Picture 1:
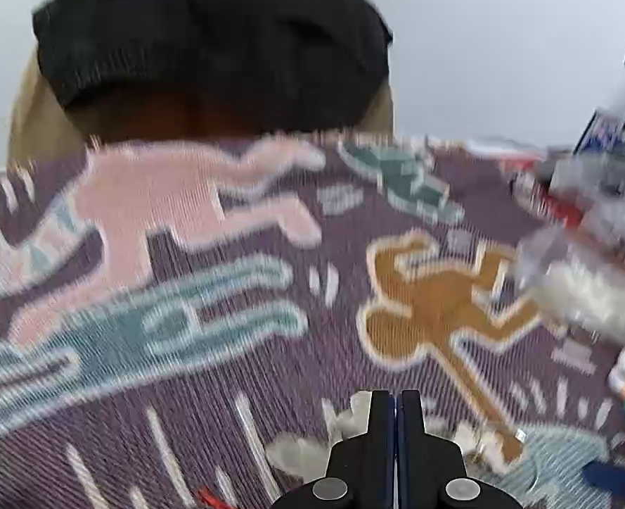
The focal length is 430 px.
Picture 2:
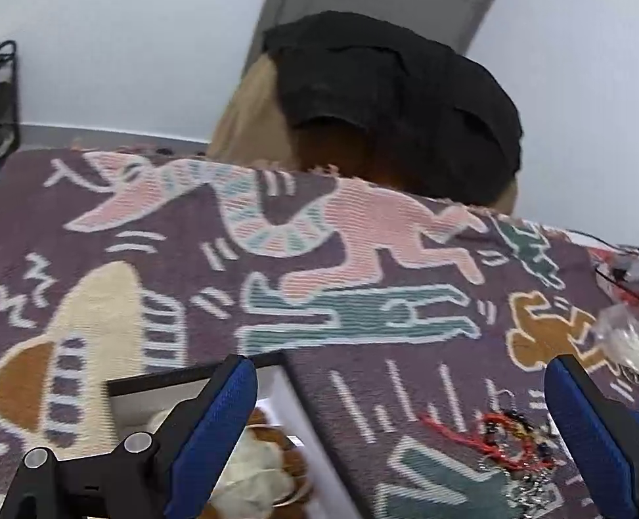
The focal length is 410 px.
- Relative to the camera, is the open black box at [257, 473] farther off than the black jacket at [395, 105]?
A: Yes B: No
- B: No
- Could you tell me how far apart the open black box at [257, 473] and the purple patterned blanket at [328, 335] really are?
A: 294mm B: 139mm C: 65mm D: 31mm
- B: 139mm
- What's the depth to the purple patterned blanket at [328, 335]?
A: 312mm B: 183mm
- A: 312mm
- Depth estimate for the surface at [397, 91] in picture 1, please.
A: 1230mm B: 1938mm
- A: 1230mm
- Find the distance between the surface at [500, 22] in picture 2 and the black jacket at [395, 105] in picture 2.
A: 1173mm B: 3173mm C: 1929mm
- A: 1173mm
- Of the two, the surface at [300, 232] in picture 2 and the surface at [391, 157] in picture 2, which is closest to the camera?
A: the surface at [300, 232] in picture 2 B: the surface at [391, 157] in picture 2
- A: the surface at [300, 232] in picture 2
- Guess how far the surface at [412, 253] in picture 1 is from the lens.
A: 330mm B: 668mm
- A: 330mm
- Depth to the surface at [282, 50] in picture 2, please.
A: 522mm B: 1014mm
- A: 522mm
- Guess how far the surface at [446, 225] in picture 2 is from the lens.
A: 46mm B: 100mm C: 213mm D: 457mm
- D: 457mm
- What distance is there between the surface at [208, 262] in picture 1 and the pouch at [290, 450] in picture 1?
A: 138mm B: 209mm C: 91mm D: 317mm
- A: 138mm
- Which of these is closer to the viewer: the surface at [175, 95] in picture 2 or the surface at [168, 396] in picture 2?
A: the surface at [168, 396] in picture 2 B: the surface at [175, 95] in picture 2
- A: the surface at [168, 396] in picture 2
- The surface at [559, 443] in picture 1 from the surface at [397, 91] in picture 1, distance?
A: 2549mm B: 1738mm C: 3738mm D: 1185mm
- D: 1185mm
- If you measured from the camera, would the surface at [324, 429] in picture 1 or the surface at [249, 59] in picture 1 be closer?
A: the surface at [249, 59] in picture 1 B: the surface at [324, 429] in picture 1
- B: the surface at [324, 429] in picture 1
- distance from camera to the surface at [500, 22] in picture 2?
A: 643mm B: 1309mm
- B: 1309mm
